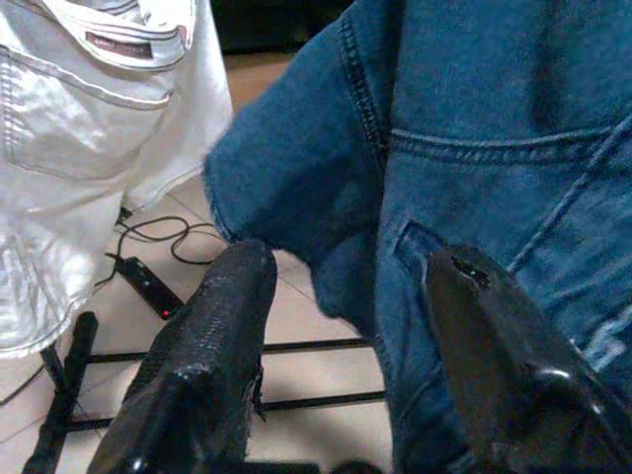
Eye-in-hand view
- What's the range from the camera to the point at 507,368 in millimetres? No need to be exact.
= 63
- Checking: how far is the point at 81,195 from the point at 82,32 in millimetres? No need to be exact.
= 210
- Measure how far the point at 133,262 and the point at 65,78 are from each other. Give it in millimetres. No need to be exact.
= 812
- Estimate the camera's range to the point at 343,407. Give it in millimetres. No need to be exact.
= 859
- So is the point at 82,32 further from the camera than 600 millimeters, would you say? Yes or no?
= No.
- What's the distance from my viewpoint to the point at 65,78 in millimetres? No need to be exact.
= 361
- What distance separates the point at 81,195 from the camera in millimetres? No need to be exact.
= 489
